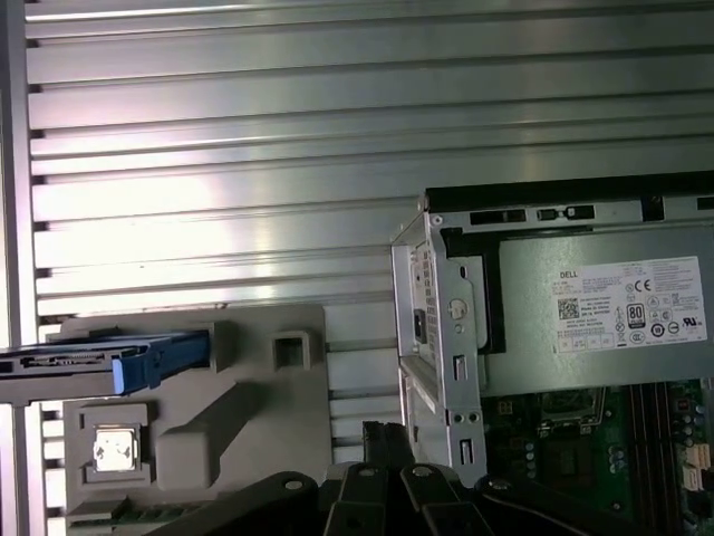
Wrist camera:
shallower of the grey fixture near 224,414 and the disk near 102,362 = disk
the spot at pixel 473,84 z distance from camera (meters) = 0.385
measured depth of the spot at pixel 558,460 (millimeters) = 353
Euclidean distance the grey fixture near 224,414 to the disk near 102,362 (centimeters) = 9.3
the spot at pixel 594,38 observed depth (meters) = 0.389
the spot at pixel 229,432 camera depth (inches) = 11.2
